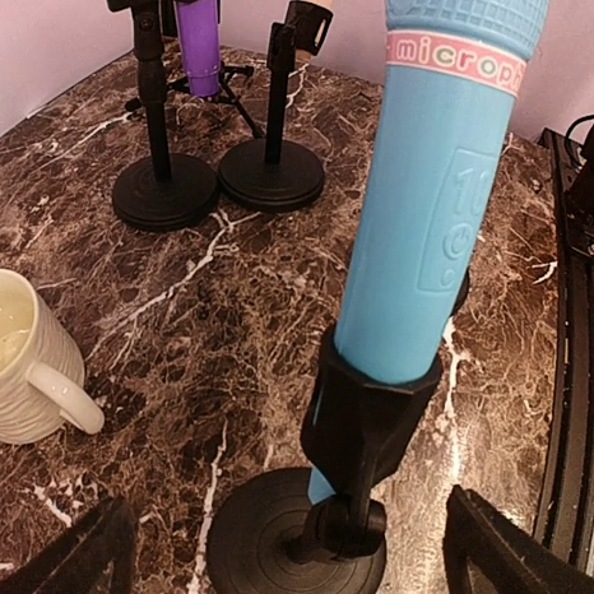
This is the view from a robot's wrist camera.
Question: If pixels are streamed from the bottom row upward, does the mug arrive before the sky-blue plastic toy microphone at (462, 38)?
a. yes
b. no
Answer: a. yes

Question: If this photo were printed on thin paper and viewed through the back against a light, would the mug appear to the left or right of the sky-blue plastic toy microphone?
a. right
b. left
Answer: a. right

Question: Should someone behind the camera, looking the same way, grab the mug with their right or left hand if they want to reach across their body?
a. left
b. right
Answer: b. right

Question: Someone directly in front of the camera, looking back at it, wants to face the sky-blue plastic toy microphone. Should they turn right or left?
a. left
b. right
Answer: a. left

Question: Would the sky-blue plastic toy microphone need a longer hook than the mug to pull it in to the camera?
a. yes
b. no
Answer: b. no

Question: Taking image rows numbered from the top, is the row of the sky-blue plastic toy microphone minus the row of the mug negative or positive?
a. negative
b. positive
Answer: a. negative

